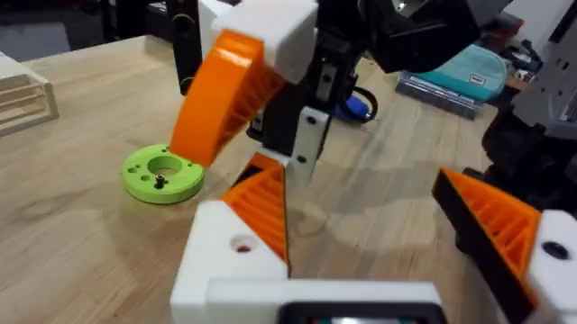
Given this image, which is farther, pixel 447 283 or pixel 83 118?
pixel 83 118

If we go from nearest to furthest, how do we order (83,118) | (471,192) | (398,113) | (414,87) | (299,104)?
(471,192)
(299,104)
(83,118)
(398,113)
(414,87)

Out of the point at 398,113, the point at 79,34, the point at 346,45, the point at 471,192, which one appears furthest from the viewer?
the point at 79,34

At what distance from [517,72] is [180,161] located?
1.426 m

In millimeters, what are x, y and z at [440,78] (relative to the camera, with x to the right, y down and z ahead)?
(357, -200, 759)

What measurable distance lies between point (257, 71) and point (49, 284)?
262 mm

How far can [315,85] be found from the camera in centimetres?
21.3

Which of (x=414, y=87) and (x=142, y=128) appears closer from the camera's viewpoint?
(x=142, y=128)

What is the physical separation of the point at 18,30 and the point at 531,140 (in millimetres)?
1604

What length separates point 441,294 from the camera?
0.346 meters

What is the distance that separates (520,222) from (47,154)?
45.0 cm

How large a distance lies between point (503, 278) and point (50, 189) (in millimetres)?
396

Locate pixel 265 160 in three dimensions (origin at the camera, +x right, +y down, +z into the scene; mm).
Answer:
(-15, -3, 248)

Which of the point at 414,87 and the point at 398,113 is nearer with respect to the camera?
the point at 398,113

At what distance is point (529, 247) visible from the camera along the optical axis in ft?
0.372

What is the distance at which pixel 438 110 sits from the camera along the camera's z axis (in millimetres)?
747

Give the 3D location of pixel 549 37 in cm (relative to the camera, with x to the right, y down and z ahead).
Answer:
(134.0, -65.1, 166.8)

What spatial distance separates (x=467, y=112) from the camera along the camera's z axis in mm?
734

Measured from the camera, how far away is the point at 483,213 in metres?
0.135

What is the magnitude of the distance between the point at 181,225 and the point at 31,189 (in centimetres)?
15.9

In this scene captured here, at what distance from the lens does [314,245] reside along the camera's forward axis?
1.185 ft

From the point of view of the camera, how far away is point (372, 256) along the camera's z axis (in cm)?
36.6

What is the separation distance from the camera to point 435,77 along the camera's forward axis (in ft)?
2.501
